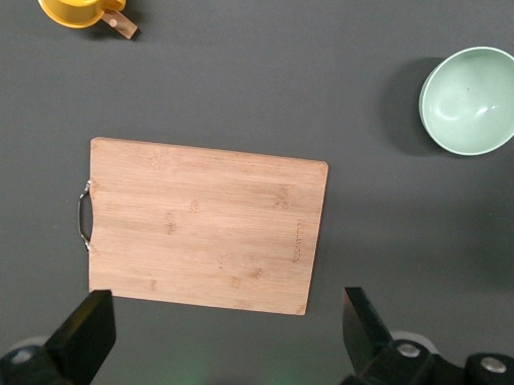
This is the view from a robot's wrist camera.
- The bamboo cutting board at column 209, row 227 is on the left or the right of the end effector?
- For alignment with the bamboo cutting board, the direction of travel is left.
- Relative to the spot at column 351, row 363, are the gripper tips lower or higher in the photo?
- The gripper tips are higher in the photo.
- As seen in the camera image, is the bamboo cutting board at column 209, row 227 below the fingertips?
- No.
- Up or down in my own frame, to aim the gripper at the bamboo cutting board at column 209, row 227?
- In the gripper's frame, the vertical direction toward the bamboo cutting board at column 209, row 227 is down.
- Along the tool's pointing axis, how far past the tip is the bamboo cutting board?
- Moving straight along its axis, the tool tip reaches the level of the bamboo cutting board after 39.7 centimeters.
